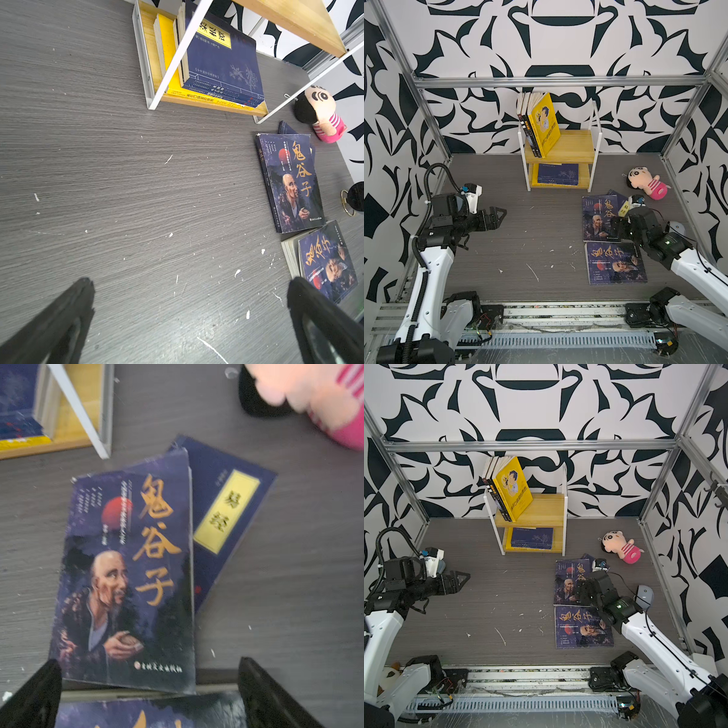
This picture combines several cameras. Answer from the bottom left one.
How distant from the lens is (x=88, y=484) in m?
0.251

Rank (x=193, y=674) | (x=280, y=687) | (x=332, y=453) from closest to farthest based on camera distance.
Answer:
(x=280, y=687) < (x=193, y=674) < (x=332, y=453)

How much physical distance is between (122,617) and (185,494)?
0.424 ft

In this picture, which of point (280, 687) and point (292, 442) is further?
point (292, 442)

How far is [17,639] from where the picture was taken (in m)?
0.227

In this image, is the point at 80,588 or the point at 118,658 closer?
the point at 118,658

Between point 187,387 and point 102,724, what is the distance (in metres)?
0.391

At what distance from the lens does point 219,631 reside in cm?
22.6

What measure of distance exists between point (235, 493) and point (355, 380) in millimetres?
140

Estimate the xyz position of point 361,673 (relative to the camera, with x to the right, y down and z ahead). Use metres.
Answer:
(0.152, 0.103, 0.217)

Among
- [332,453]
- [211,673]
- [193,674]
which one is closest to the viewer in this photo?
[193,674]

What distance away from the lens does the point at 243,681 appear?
0.096 m

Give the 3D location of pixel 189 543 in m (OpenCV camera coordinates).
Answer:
(0.006, -0.002, 0.213)

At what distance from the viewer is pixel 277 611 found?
231 mm

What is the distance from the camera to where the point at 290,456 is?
281 mm

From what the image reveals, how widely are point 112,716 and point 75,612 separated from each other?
0.094m

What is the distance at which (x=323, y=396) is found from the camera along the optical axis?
0.793 feet

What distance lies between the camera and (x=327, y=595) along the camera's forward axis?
9.26 inches

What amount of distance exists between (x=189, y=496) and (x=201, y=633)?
5.03 inches

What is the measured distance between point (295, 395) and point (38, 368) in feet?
0.937

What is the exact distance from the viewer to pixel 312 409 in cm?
25.8

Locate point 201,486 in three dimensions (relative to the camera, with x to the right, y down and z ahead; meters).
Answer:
(0.021, -0.064, 0.261)

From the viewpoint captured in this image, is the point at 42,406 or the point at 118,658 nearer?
the point at 118,658
